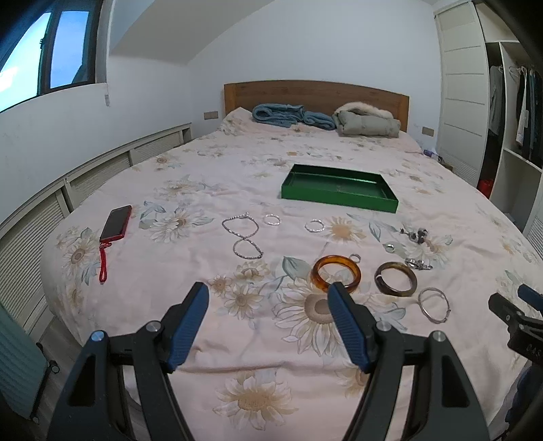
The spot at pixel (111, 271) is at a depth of 32.4 centimeters.
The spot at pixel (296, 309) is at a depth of 26.0 centimeters.
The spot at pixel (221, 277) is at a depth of 31.6 centimeters.
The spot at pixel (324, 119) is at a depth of 149.9 centimeters.
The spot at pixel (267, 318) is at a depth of 25.6 centimeters.
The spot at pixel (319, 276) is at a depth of 30.2 centimeters.
